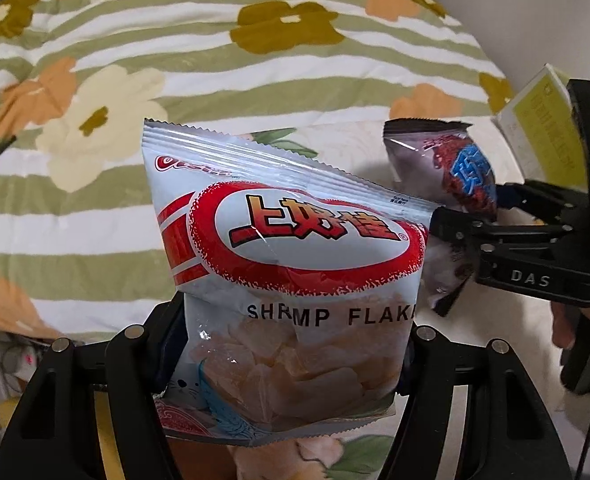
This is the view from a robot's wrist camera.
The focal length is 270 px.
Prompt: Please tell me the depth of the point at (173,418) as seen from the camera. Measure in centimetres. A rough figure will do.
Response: 7 cm

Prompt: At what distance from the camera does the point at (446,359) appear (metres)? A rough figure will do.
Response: 0.07 m

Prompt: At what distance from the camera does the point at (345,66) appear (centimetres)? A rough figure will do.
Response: 48 cm

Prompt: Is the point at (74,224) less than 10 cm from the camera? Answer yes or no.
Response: No

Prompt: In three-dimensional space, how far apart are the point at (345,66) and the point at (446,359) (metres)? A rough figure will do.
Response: 0.57 m

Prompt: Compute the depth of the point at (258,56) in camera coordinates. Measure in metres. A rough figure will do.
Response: 0.46 m

